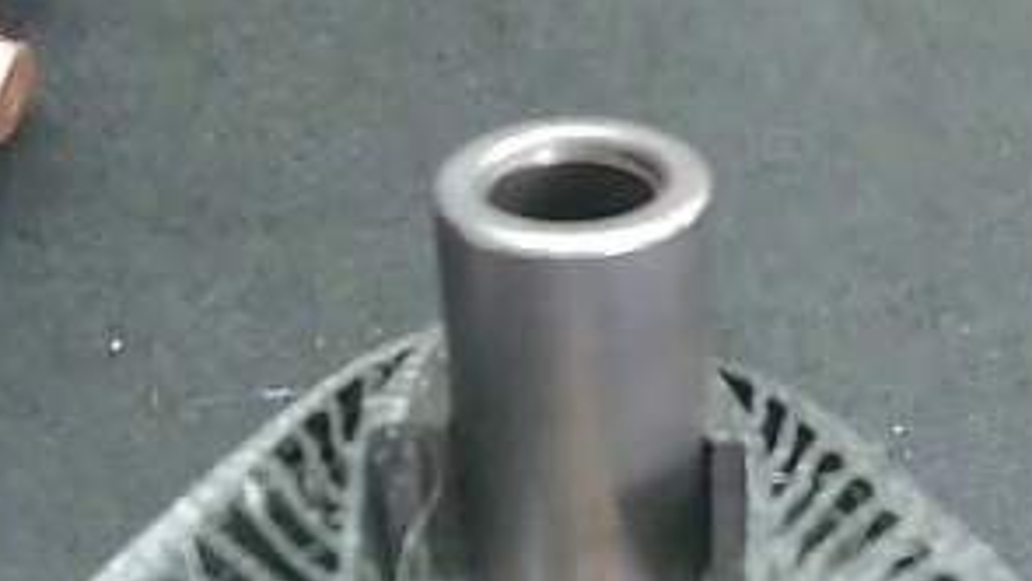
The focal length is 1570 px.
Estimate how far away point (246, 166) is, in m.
0.232
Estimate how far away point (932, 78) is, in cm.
26.9
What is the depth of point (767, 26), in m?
0.263
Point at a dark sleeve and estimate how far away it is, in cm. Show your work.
Location: (575, 246)
Endpoints: (453, 392), (708, 392)
Size in pixels = 708 − 453 = 255 px
Actual size ≈ 1.9 cm
Depth = focal length × actual size ÷ size in pixels = 1570 × 1.9 ÷ 255 = 11.7 cm
